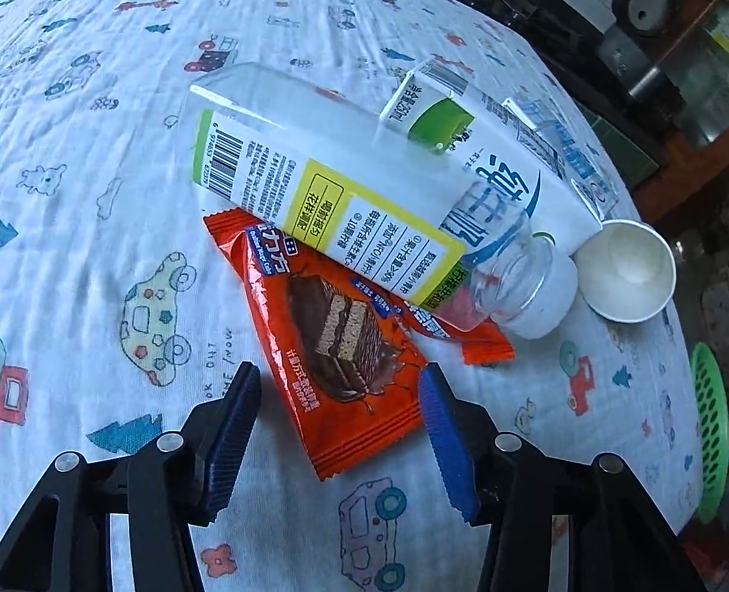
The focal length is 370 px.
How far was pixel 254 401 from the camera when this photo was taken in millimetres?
108

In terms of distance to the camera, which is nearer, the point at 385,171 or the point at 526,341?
the point at 385,171

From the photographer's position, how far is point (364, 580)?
108mm

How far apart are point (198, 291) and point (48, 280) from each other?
0.065 metres

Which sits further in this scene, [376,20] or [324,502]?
[376,20]

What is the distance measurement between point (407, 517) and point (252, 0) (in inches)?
14.81

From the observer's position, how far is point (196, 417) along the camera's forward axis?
8.4cm

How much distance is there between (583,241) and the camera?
0.477 ft

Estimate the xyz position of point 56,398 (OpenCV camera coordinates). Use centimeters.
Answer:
(-10.6, 3.8, 9.1)

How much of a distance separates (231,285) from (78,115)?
0.134m

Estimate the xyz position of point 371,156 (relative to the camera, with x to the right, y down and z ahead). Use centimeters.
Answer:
(0.3, -4.5, 11.4)

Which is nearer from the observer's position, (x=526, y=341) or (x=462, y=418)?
(x=462, y=418)

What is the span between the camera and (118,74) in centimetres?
15.2

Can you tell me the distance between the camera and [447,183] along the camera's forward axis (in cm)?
13.0

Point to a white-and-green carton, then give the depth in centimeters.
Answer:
(505, 161), 13.8 centimeters

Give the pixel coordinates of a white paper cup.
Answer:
(626, 271)

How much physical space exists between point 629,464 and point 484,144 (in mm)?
231

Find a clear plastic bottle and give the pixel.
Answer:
(510, 274)

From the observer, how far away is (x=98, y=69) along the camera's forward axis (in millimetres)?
147

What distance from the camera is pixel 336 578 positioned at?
10.5cm

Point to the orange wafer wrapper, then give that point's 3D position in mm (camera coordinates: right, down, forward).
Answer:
(338, 334), at (-9, 14, 136)
